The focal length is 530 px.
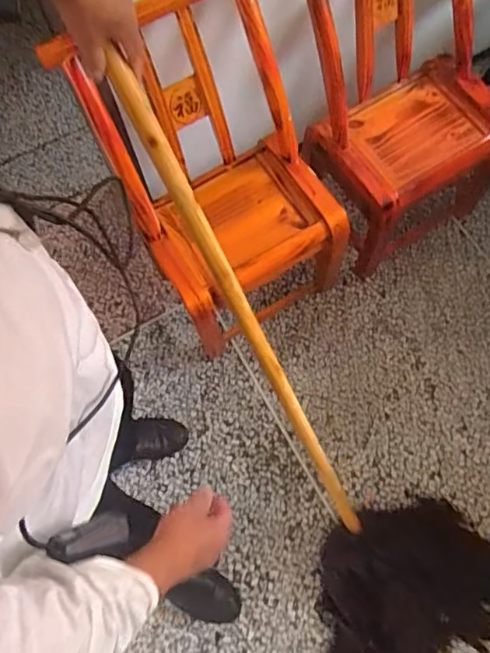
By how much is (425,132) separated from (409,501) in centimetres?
100.7

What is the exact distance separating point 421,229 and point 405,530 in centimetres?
93.4

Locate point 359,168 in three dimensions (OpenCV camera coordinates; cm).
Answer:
(28.8, -39.8, 131.0)

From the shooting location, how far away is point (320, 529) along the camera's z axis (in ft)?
4.640

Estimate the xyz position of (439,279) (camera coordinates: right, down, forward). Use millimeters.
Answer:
(624, -155, 1714)

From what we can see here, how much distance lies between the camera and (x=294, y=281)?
5.480ft

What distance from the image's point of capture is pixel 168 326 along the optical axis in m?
1.668

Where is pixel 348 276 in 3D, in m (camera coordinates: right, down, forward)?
(0.322, -0.160, 1.663)

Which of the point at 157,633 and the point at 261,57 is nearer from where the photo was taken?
the point at 261,57

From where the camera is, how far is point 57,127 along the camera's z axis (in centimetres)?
244.7

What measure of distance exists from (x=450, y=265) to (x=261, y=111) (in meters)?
0.843

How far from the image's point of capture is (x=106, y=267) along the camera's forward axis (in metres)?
1.807

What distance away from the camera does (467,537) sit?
1.423 m

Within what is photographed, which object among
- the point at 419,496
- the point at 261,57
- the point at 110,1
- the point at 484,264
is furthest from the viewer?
the point at 484,264

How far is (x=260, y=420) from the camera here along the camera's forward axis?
151.4cm

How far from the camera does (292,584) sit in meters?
1.388

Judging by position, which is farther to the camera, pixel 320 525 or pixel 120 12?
pixel 320 525

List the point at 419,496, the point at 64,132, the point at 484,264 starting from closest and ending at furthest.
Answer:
the point at 419,496 < the point at 484,264 < the point at 64,132

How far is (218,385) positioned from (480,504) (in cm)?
75.8

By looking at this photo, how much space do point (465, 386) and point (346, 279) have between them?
460mm

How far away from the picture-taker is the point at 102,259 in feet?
5.873

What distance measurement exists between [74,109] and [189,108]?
156.0cm
